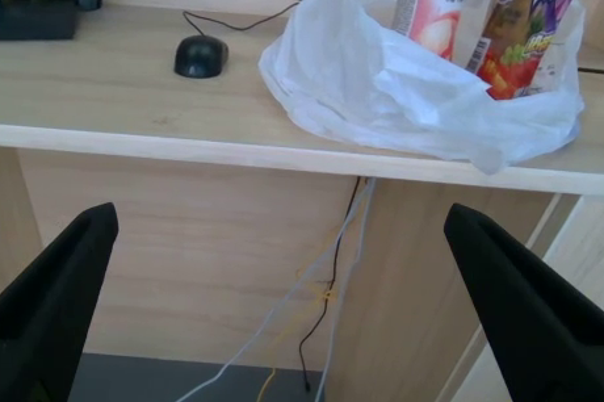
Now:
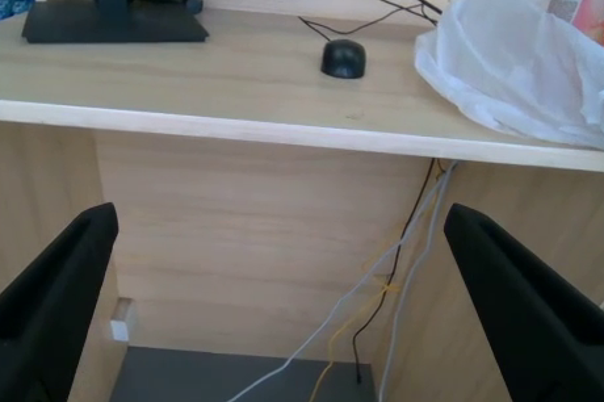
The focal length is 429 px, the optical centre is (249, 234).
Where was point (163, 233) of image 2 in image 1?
hidden
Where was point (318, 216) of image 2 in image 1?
[248, 220]
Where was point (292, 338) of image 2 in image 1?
[238, 345]
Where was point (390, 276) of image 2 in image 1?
[331, 282]
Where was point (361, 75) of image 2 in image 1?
[216, 74]
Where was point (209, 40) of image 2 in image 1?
[76, 37]
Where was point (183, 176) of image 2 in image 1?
[105, 179]
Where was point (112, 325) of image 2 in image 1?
hidden
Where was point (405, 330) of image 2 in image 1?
[342, 339]
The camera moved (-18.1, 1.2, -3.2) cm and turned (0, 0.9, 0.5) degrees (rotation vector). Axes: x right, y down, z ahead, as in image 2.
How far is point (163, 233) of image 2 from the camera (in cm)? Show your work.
Match in image 1: hidden, so can't triangulate
Depth ≈ 107.0 cm
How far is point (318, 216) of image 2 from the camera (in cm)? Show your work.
Match in image 1: (248, 220)
Lens distortion: small
With the camera's turn undone = (248, 220) rotated by (0, -0.9, -0.5) degrees = (241, 220)
Disparity in x = 241 - 318 = -77 px
Pixels from centre = 241 - 249 = -8 px
Depth = (focal length · move right - pixels from centre · move ahead) / disparity = (429 · (-18.1) - (-8) · (-3.2)) / (-77) = (-7764.9 - 25.6) / (-77) = -7790.5 / (-77) = 101.2 cm
